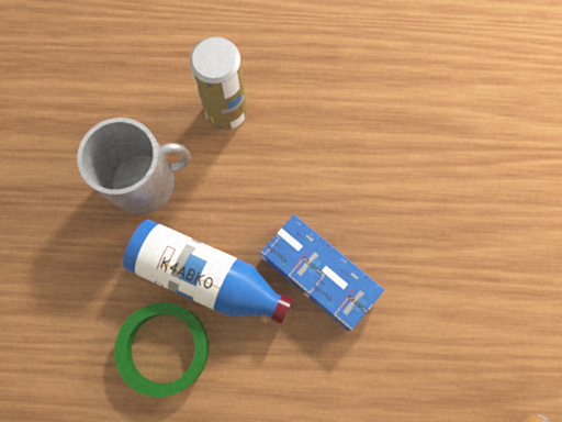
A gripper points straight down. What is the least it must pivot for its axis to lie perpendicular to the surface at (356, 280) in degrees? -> 0
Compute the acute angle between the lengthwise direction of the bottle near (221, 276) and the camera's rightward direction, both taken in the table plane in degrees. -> 24
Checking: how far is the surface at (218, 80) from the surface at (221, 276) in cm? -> 20
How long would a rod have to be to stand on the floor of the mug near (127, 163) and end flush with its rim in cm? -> 10
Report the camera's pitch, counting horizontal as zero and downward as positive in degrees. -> 76
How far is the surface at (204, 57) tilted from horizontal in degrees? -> 0
